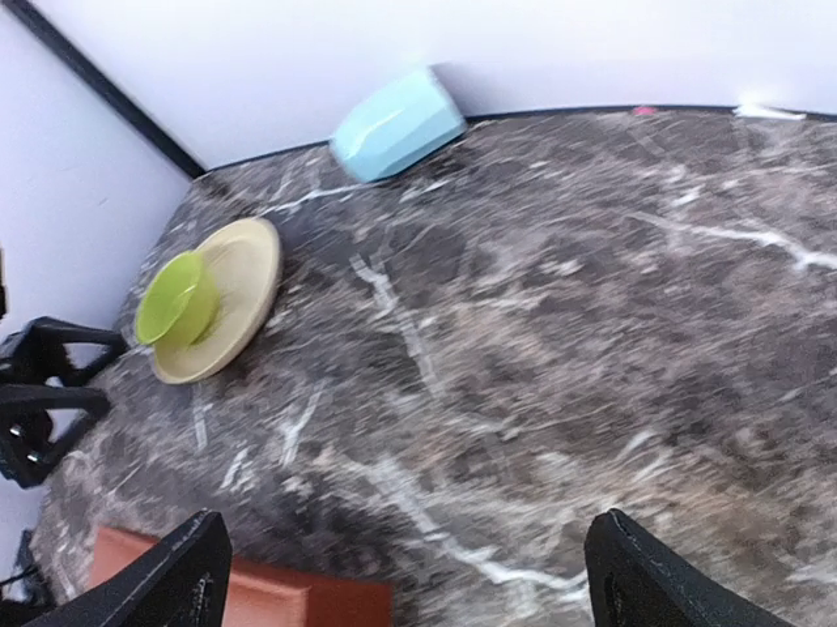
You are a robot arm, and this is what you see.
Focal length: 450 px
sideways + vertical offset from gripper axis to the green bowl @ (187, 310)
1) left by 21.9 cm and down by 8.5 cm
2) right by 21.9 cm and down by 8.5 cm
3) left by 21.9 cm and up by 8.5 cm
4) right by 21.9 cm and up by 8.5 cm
1) left by 21.9 cm and down by 8.5 cm
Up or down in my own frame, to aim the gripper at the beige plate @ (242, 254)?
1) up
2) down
2) down
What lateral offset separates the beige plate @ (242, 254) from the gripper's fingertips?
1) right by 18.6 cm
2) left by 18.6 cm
2) left by 18.6 cm
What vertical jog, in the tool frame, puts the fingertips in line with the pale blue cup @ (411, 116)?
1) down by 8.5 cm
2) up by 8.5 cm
2) up by 8.5 cm
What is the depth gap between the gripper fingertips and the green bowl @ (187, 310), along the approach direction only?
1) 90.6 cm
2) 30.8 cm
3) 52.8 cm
2) 30.8 cm
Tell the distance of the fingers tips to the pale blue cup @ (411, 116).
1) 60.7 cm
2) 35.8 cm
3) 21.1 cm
2) 35.8 cm
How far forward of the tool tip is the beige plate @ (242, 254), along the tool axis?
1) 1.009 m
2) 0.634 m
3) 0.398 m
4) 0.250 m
3) 0.398 m
